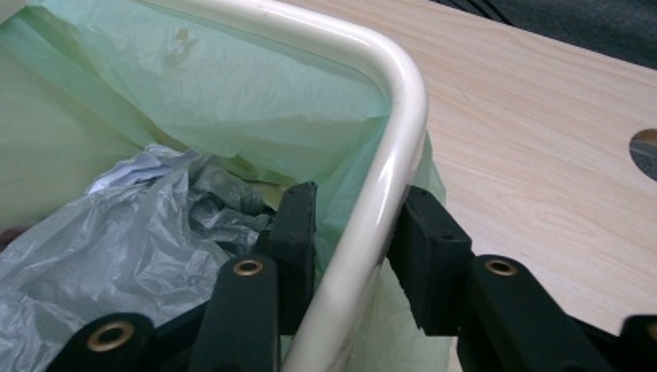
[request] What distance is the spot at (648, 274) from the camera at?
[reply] Approximately 215 millimeters.
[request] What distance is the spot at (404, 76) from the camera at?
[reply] Approximately 78 millimeters.
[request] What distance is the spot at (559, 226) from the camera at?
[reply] Approximately 230 millimeters.
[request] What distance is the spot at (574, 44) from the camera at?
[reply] Approximately 1178 millimeters.
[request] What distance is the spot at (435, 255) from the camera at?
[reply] Approximately 68 millimeters.
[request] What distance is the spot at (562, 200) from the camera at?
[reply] Approximately 238 millimeters.
